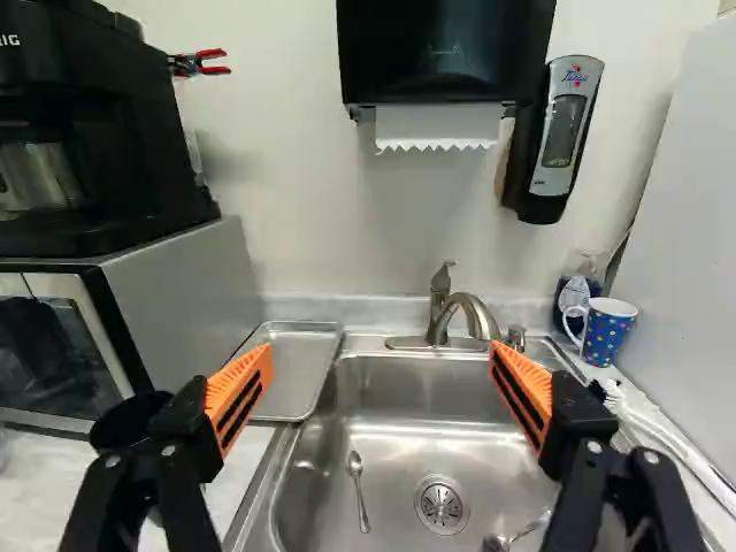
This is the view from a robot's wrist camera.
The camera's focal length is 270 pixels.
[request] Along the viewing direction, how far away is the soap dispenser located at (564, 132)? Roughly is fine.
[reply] Estimated at 51 cm.
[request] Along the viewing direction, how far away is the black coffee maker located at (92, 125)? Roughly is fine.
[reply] Estimated at 39 cm.
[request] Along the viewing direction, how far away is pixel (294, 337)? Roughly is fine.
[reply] Estimated at 75 cm.
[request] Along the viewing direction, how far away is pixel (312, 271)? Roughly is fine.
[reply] Estimated at 76 cm.
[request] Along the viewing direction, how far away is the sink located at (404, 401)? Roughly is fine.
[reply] Estimated at 71 cm.
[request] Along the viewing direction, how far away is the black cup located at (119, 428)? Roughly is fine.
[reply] Estimated at 33 cm.
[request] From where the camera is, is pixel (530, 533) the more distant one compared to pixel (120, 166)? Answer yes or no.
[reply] yes
